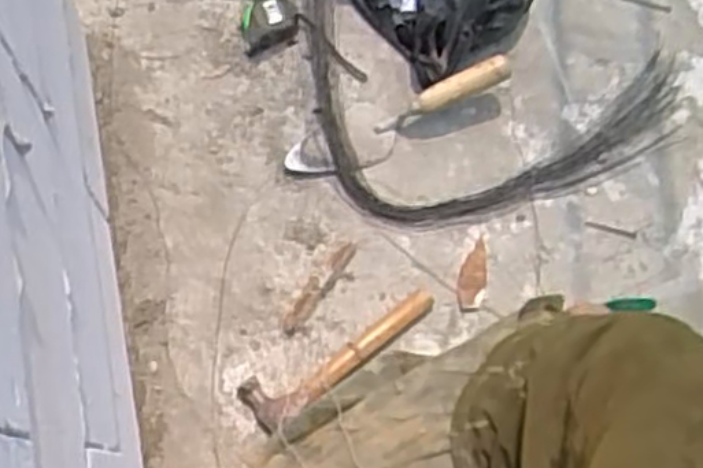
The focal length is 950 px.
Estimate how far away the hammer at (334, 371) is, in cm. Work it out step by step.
Opposite edges: (252, 414), (422, 290)
Actual size across the view ~ 26.8 cm
Size in the image = sqrt((422 - 252)**2 + (414 - 290)**2) = 210 px
Distance = focal length * actual size / size in the image = 950 * 26.8 / 210 = 121.2 cm
